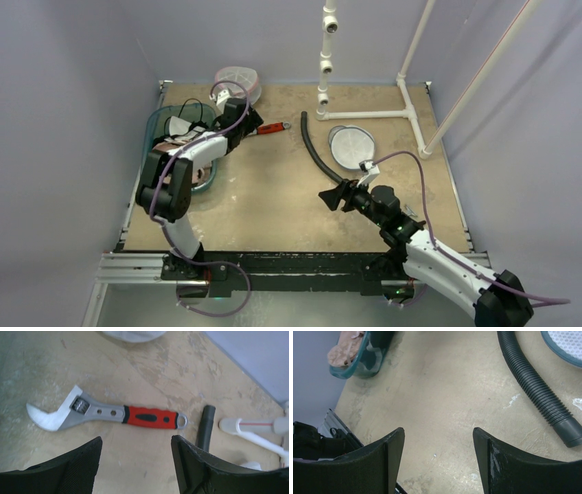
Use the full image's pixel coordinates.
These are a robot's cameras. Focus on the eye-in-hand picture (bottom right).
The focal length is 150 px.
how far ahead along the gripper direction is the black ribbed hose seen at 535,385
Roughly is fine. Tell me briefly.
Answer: 59 millimetres or so.
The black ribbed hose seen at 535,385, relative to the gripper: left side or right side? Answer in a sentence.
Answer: Pretty sure it's right.
